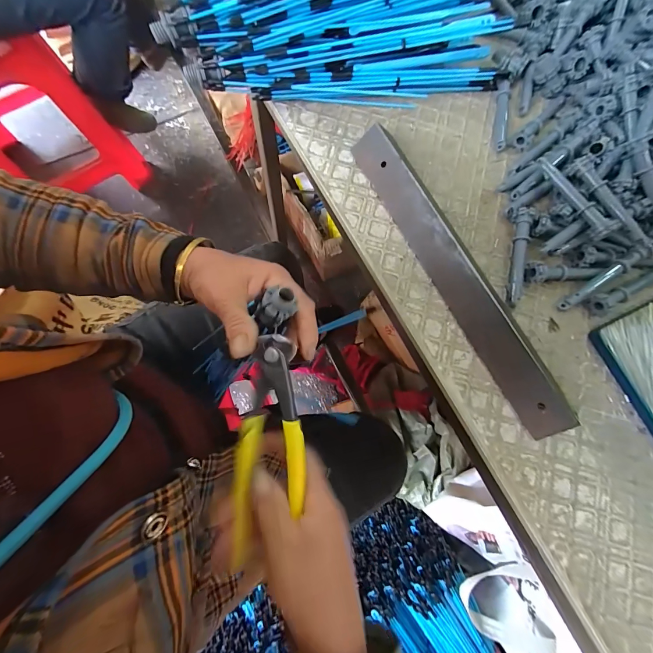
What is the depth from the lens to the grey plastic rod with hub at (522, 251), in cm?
30.6
